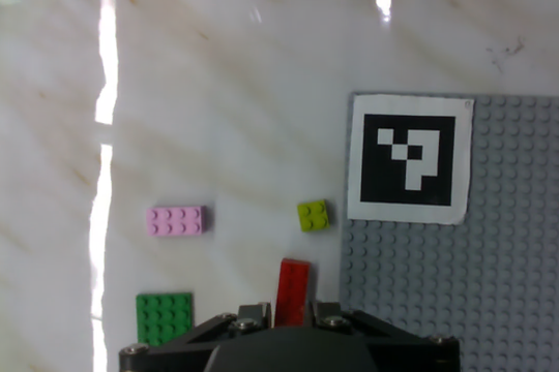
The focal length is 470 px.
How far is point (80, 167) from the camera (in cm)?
28.1
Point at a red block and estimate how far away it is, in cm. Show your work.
Location: (293, 277)
Edges: (277, 292), (305, 295)
Size in the image = sqrt((305 - 277)^2 + (295 - 292)^2) = 28 px
Physical size: about 1.6 cm
Depth = focal length * physical size / size in the image = 470 * 1.6 / 28 = 26.9 cm
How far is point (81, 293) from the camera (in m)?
0.282
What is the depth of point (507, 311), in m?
0.262
